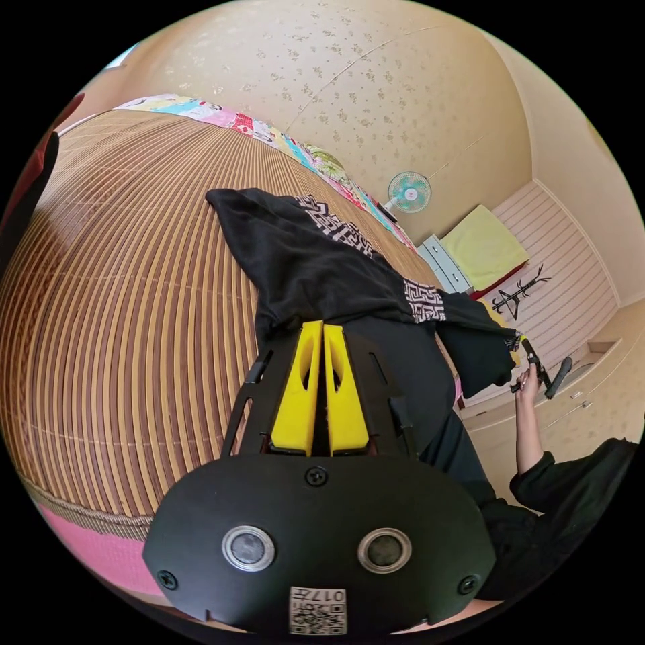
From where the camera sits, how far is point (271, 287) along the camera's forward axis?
179mm

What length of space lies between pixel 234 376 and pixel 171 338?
0.06 meters

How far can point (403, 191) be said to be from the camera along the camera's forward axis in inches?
57.30

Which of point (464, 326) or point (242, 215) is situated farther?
point (464, 326)

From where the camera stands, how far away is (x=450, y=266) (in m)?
2.23

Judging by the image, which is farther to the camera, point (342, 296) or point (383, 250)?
point (383, 250)

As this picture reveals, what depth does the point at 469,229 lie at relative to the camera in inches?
83.10

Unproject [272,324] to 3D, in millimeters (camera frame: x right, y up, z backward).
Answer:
(-49, 5, -167)

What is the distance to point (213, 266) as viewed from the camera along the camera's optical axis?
0.529 feet

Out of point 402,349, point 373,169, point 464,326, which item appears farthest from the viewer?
point 373,169

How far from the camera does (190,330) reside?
0.12 metres

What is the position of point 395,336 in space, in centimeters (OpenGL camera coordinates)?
(11.9, -1.2, -31.6)

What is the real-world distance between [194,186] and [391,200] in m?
1.95

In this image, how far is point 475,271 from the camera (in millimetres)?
2084

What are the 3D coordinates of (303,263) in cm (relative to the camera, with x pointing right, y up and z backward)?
(-3.1, 8.6, -23.7)

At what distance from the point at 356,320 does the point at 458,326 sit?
0.49 meters

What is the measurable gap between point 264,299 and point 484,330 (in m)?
0.69

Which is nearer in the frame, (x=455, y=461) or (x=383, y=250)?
(x=455, y=461)

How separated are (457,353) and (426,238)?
2.68 metres

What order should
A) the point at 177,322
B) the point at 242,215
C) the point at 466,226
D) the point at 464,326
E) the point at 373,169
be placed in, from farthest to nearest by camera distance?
the point at 466,226, the point at 373,169, the point at 464,326, the point at 242,215, the point at 177,322

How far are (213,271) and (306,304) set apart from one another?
0.10 metres

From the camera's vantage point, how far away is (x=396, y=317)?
34.2 centimetres

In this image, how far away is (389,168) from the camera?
4.709 ft
